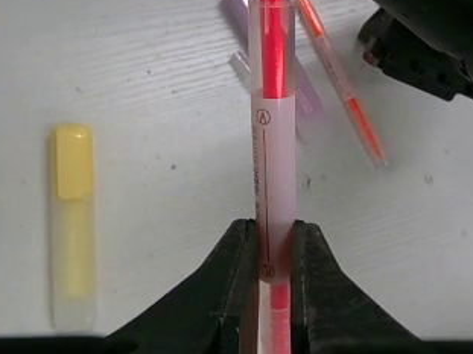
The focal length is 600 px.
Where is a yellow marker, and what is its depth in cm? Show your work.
Position in the image: (72, 140)
Endpoints: (50, 227), (93, 227)
Size in the image = 93 - 50 = 43 px
Physical size ~ 2.3 cm
Distance from the camera = focal length * physical size / size in the image = 600 * 2.3 / 43 = 32.1 cm
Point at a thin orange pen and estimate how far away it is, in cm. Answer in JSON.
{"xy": [307, 14], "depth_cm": 41.1}
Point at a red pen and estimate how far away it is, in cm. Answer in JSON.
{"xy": [271, 8], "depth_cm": 12.3}
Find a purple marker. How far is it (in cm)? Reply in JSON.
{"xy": [311, 114], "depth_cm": 39.7}
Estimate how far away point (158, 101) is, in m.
0.375
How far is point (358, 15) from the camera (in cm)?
42.6
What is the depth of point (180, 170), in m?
0.372
